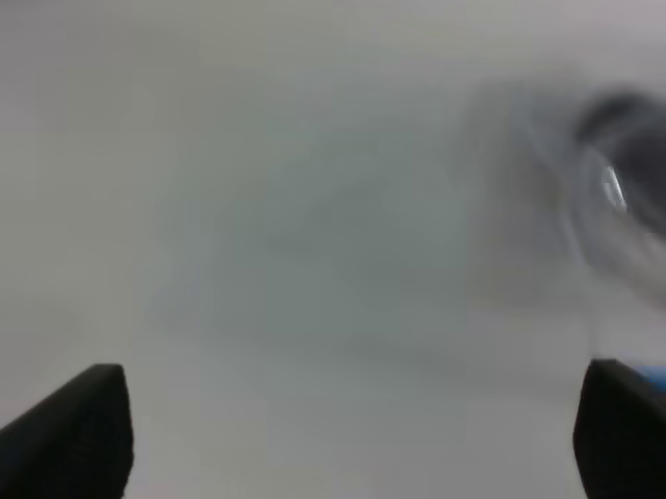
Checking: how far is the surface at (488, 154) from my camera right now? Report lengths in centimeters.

31.0

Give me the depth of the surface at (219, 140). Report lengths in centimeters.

30.0

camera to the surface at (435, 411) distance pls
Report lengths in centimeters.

28.1

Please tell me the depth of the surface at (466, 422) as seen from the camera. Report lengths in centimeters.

28.1

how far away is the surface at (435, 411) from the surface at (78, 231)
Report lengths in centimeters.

17.8

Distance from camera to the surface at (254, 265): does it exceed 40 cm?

No

